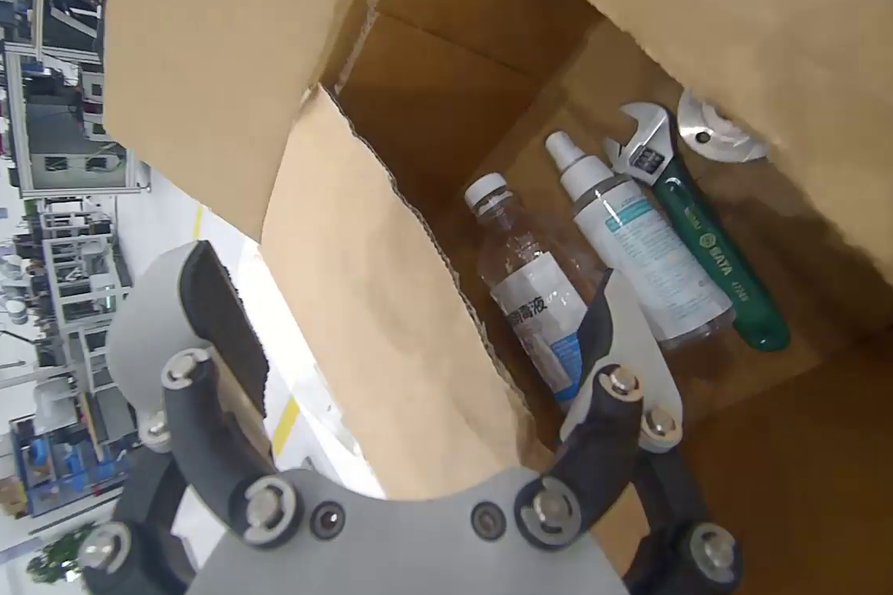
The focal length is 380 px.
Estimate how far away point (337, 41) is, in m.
0.16
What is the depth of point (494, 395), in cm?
11.9
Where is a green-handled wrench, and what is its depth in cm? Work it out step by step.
Location: (647, 158)
Edges: (622, 107), (757, 348)
Size in pixels = √((757 - 622)² + (348 - 107)²) = 276 px
Actual size ≈ 15.5 cm
Depth = focal length · actual size / size in pixels = 380 · 15.5 / 276 = 21.3 cm
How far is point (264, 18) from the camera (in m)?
0.17
